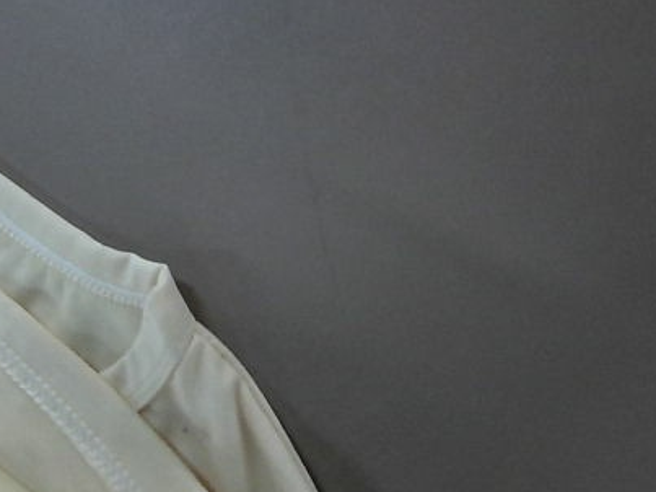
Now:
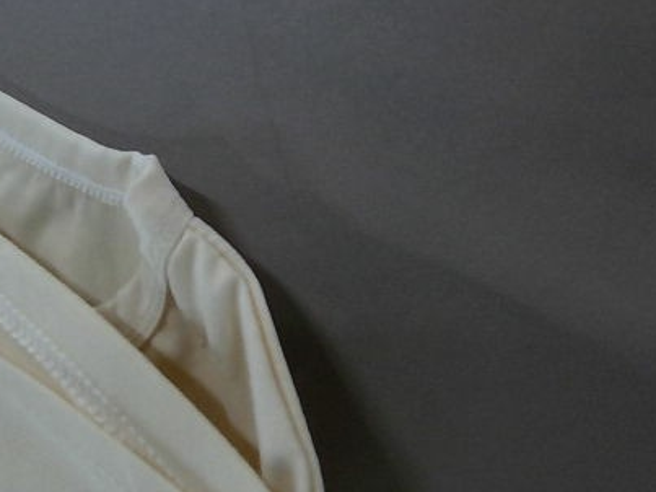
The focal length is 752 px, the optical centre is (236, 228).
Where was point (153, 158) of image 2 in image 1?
moved
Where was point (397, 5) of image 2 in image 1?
[447, 136]
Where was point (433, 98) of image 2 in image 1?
[475, 224]
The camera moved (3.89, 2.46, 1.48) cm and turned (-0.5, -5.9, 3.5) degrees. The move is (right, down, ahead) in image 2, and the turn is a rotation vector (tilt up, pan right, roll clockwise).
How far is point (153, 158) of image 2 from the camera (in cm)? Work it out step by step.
Match in image 1: it moved, so can't triangulate
Depth ≈ 21.2 cm
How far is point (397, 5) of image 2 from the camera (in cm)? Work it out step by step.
Match in image 1: (447, 136)
Lens distortion: small
Without the rotation = (447, 136) rotated by (0.5, 5.9, -3.5) degrees = (527, 110)
Shift in x = 527 - 397 = 130 px
Pixels from centre = 527 - 236 = 291 px
Depth = (focal length × move right - pixels from centre × move ahead) / shift = (752 × 3.89 - 291 × 1.48) / 130 = (2925.28 - 430.68) / 130 = 2494.6 / 130 = 19.2 cm
